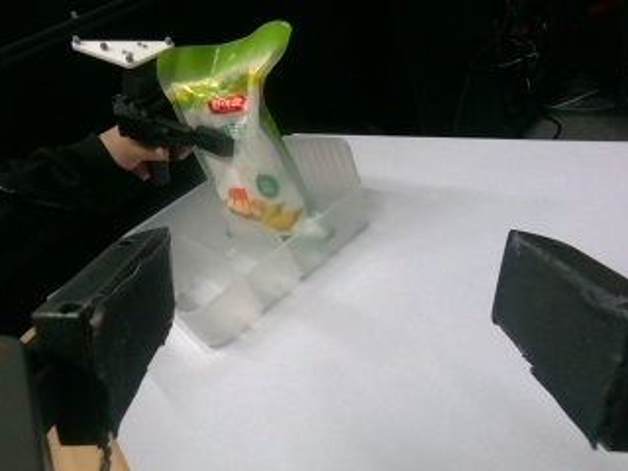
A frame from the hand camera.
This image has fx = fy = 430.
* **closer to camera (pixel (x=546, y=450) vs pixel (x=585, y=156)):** Pixel (x=546, y=450)
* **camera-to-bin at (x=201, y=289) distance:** 47 cm
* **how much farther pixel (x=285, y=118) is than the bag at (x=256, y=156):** 116 cm
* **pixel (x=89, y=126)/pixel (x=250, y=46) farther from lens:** Pixel (x=89, y=126)
